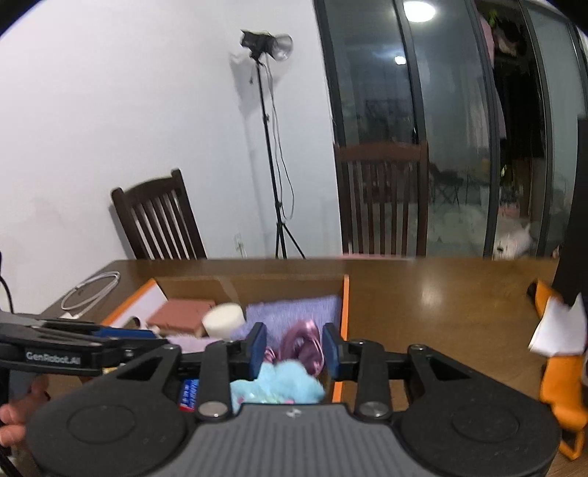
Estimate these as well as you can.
Can you tell how far the brown wooden desk at pixel (441, 304) is from the camera (mm)? Reply in plain English. (Use None if it's out of view.)
Answer:
The brown wooden desk at pixel (441, 304) appears at a camera distance of 375 mm.
How far off is the spot at (489, 148) from the spot at (146, 68) (mm)? Reply in plain English.
Answer:
Taking depth into account, the spot at (146, 68) and the spot at (489, 148) are 2086 mm apart.
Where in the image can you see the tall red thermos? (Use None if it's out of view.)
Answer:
None
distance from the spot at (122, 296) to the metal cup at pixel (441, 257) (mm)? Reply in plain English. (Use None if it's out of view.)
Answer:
None
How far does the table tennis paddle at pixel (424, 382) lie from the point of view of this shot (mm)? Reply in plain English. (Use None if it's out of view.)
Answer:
None
Depth reading at the spot at (412, 59) (mm)? Reply in plain English.
Answer:
The depth of the spot at (412, 59) is 1298 mm.
